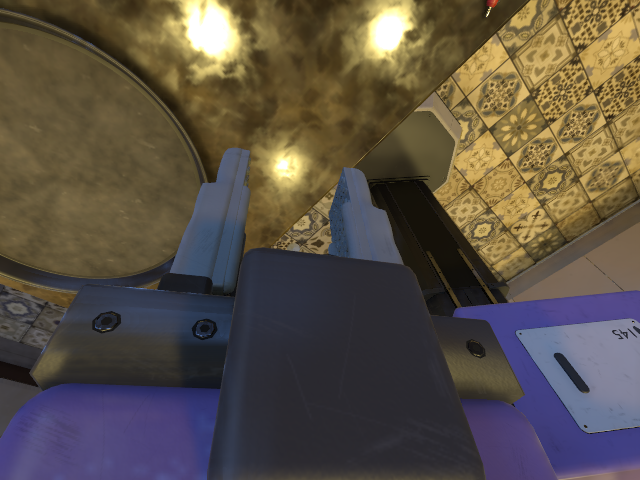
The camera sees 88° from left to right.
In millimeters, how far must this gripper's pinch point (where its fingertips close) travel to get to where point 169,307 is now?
98

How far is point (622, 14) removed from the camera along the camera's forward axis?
4.095ft

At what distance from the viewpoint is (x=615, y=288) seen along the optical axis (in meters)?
1.638

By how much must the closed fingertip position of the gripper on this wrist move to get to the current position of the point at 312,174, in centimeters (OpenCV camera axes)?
(0.3, -5.9, 27.8)

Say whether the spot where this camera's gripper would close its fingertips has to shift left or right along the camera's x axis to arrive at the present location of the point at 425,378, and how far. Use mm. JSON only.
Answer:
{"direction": "right", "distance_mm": 27}

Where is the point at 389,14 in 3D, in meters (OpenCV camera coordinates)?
(0.070, -0.227, 0.335)

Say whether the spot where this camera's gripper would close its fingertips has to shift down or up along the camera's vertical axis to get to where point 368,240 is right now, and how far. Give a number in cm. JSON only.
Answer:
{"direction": "down", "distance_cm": 2.6}

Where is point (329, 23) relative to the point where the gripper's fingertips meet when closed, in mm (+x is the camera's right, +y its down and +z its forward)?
(22, -191, 179)

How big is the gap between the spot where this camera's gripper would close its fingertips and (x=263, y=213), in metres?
0.313

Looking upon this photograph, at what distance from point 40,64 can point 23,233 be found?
22.7 centimetres

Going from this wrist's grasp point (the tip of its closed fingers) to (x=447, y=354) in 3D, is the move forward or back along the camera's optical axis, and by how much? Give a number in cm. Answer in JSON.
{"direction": "back", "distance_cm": 8.1}

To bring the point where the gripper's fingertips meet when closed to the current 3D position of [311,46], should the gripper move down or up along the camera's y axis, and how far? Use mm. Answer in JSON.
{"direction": "up", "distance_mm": 174}

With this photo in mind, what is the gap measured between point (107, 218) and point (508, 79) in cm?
151.5

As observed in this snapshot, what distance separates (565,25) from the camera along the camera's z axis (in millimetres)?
1250

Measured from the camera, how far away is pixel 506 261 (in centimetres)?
200.2

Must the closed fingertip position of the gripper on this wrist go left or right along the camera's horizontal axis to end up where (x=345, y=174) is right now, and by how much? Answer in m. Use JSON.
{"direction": "right", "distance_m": 0.024}

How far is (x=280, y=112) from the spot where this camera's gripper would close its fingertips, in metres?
0.258

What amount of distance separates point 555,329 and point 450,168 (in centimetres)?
89.1

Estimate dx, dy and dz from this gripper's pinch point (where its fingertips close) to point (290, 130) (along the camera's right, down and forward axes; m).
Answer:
(-0.022, -0.104, 0.240)

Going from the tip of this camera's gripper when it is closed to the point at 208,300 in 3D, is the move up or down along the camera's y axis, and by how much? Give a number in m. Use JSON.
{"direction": "down", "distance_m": 0.039}
